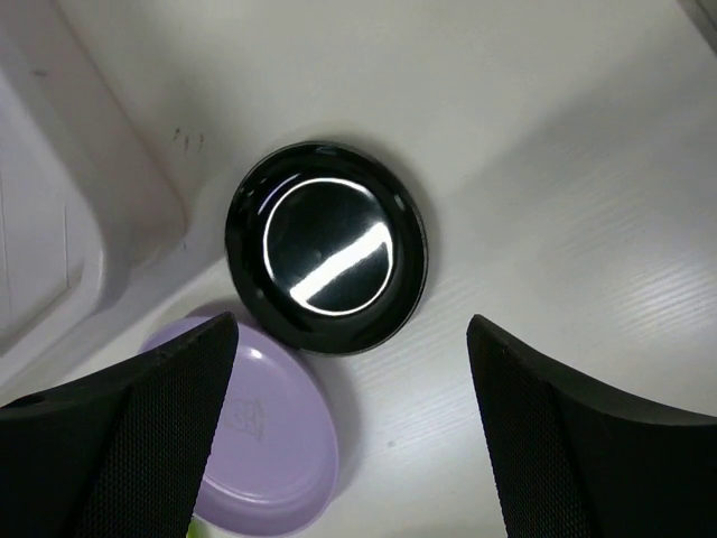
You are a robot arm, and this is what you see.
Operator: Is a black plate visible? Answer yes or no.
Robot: Yes.
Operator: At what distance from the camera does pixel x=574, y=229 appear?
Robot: 26.6cm.
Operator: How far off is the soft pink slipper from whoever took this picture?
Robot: I can't answer that: there isn't a soft pink slipper in the photo.
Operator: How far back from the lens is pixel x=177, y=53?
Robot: 31.8cm.
